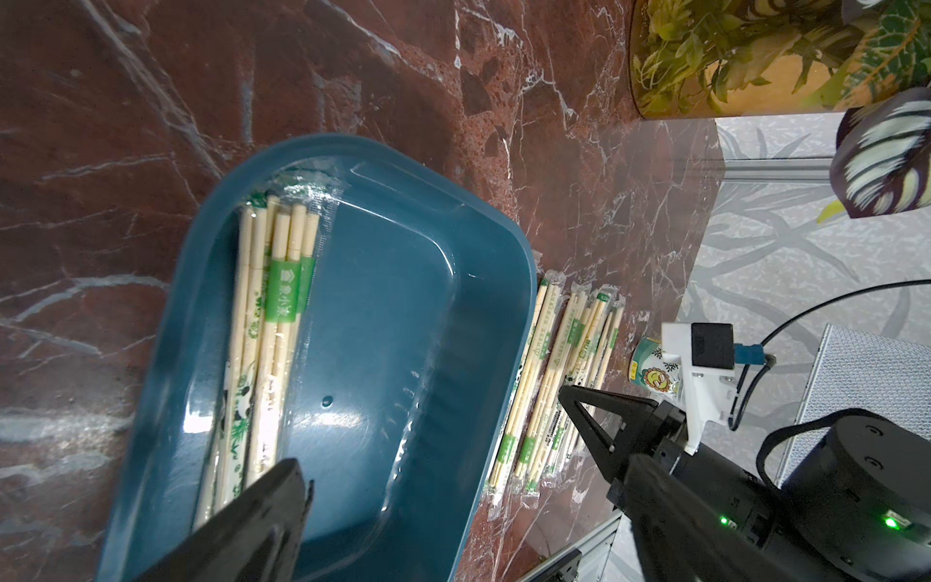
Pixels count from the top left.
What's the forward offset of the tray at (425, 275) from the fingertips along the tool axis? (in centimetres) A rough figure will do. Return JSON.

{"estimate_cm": 13}

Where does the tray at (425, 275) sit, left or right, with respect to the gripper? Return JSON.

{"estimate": "left"}

